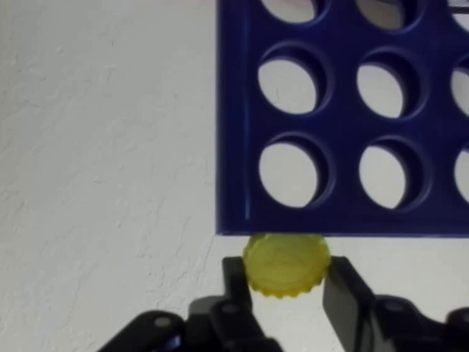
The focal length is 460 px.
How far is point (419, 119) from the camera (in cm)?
15.9
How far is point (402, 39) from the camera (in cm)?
16.1
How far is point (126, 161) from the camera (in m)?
0.300
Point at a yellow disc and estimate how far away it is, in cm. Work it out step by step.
Position in the image: (286, 258)
Endpoints: (244, 265), (328, 265)
Apparent size = 328 - 244 = 84 px
Physical size ≈ 3.0 cm
Depth = focal length × physical size / apparent size = 460 × 3.0 / 84 = 16.4 cm
